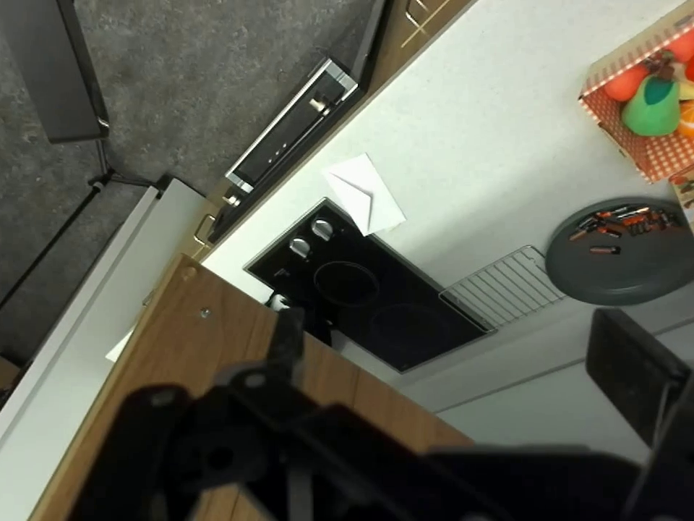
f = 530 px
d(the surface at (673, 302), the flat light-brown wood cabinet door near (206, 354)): 0.91 m
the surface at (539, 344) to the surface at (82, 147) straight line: 1.97 m
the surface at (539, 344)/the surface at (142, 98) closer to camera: the surface at (539, 344)
